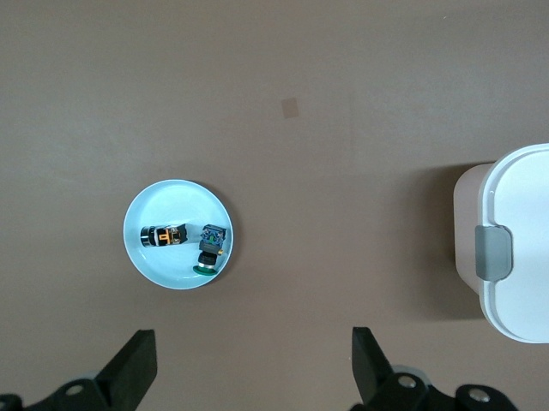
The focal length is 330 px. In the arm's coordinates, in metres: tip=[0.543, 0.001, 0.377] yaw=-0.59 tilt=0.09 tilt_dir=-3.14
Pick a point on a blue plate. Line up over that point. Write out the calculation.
Blue plate: pixel (170, 201)
Spot straight below the gripper: (289, 214)
Offset right in the picture ≈ -0.199 m
Offset up in the picture ≈ 0.022 m
Picture right, in the arm's axes = (cos(yaw), sin(yaw)) = (cos(-0.59), sin(-0.59)) = (0.831, -0.556)
Picture up, in the arm's axes = (-sin(yaw), cos(yaw)) = (0.556, 0.831)
Move = offset right * picture right + offset up * picture up = -0.199 * (0.831, -0.556) + 0.022 * (0.556, 0.831) = (-0.153, 0.129) m
Target = tip + move = (0.543, 0.001) + (-0.153, 0.129) = (0.390, 0.130) m
Length of the move = sqrt((-0.153)^2 + 0.129^2) = 0.200 m
Lined up before the move (within 0.02 m)? 0.200 >= 0.02, so no
